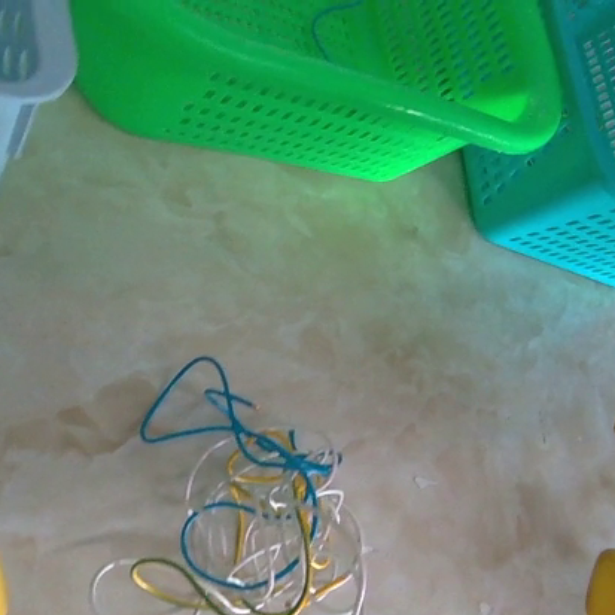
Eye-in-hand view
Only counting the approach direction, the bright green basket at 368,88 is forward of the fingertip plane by 17 cm.
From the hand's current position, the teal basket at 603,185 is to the right.
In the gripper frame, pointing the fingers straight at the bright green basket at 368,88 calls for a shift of 3 cm to the right and 7 cm up.
